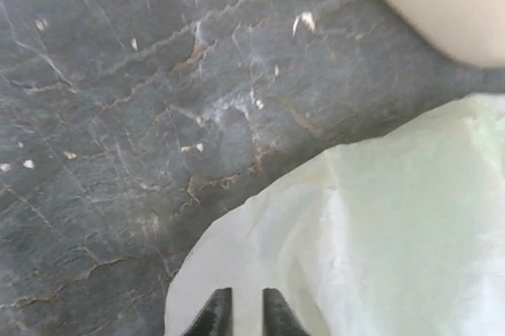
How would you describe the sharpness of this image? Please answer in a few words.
Somewhat soft and slightly blurry
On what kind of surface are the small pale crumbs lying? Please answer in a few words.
A dark grey, veined surface
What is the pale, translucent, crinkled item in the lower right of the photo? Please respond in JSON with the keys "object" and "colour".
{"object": "plastic bag or wrapper", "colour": "whitish with a pale green tint"}
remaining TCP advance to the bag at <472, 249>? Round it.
1 cm.
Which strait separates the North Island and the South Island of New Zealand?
The Cook Strait separates the North Island and the South Island of New Zealand.
